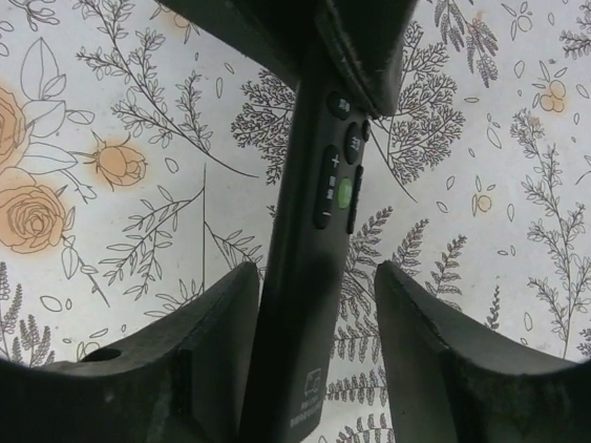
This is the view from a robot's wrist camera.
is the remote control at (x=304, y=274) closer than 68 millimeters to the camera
no

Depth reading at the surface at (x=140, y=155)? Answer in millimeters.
roughly 187 millimeters

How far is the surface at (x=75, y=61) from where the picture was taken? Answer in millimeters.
roughly 187 millimeters

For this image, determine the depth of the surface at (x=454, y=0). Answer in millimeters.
roughly 213 millimeters

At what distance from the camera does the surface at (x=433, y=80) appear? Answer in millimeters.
roughly 208 millimeters

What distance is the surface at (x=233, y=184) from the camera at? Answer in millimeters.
roughly 192 millimeters

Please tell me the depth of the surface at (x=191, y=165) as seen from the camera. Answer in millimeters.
roughly 190 millimeters

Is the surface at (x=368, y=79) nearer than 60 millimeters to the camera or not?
no

